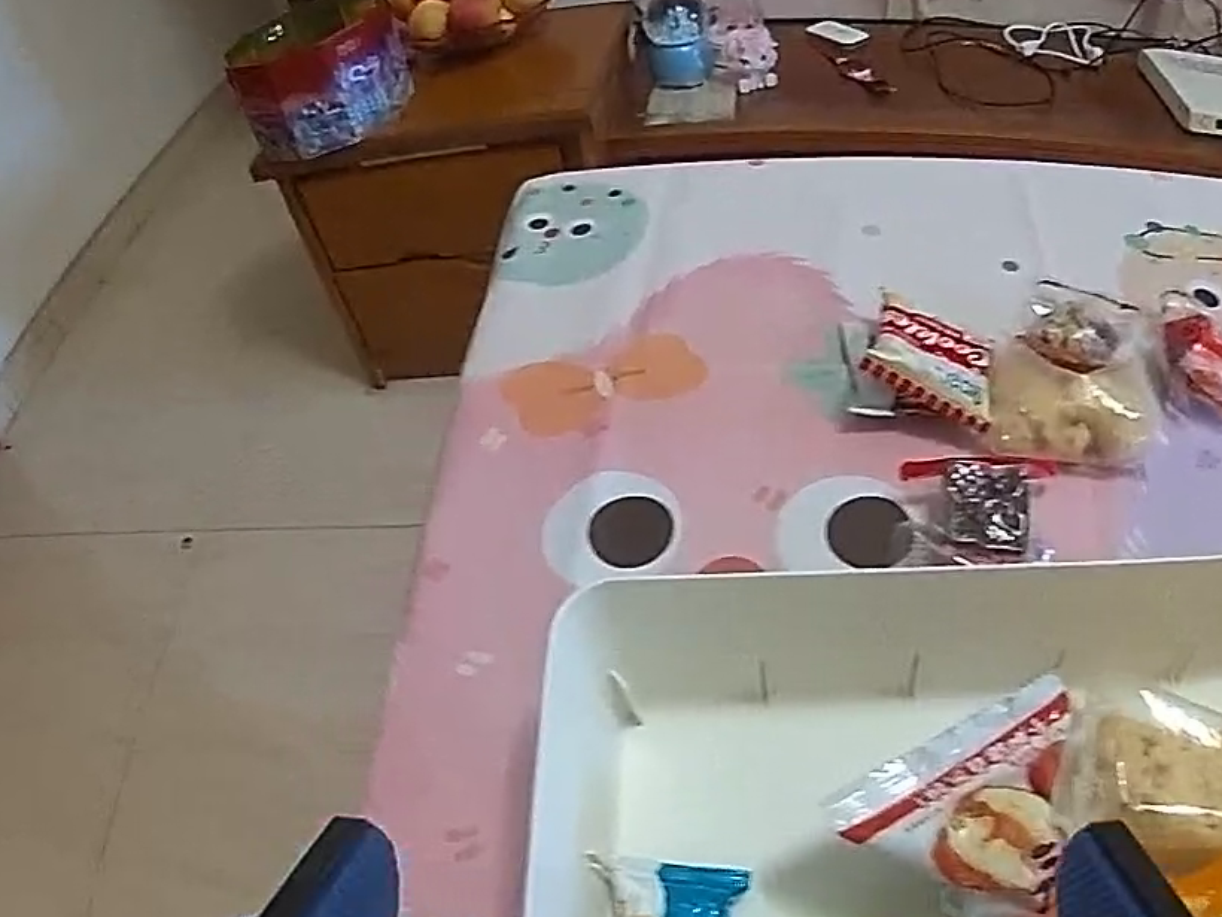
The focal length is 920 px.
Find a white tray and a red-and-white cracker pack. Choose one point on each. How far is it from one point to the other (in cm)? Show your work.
White tray: at (1021, 606), depth ≈ 31.9 cm
Red-and-white cracker pack: at (924, 360), depth ≈ 42.3 cm
Difference in the image plane ≈ 11.6 cm
Depth difference = 42.3 − 31.9 = 10.4 cm
Total distance = √(difference in the image plane² + depth difference²) = √(11.6² + 10.4²) = 15.6 cm
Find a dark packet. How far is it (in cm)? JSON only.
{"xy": [984, 509], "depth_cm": 39.4}
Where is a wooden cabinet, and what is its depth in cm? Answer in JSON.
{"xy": [440, 173], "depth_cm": 108.9}
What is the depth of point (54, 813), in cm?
108.0
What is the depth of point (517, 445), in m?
0.467
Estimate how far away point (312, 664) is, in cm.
117.8
